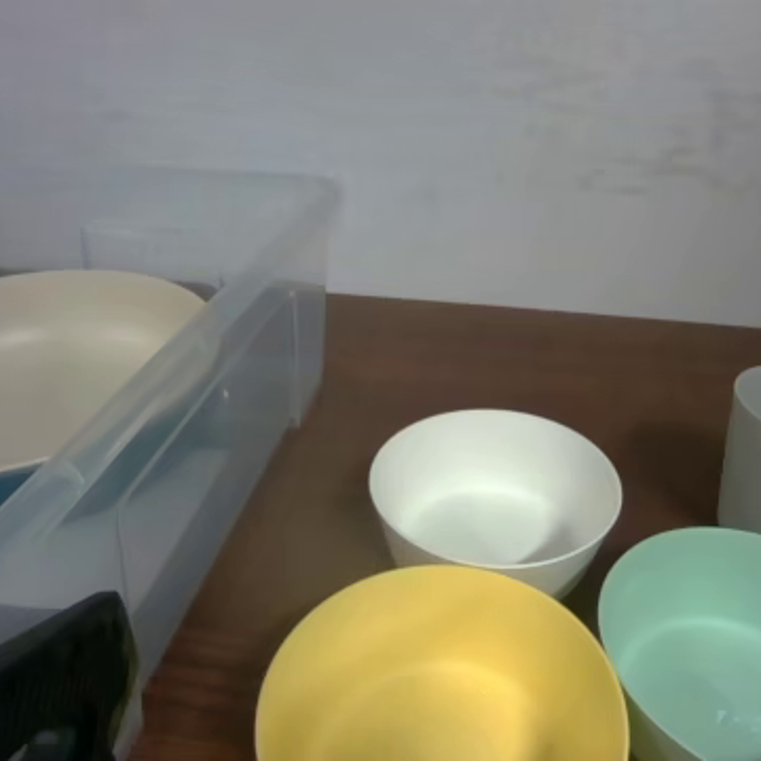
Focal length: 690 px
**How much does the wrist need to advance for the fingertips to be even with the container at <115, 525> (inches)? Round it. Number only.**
4

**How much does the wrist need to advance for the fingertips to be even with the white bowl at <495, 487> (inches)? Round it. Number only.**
10

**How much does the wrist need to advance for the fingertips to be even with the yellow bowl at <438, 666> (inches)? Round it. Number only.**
5

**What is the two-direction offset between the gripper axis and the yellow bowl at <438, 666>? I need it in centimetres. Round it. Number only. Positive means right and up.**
(-1, -15)

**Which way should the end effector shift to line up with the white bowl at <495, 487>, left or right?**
right

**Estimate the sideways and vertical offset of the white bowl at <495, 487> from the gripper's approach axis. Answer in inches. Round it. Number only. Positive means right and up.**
(1, -6)

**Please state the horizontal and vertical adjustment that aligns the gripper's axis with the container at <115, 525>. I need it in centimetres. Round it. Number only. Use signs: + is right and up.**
(-11, -6)

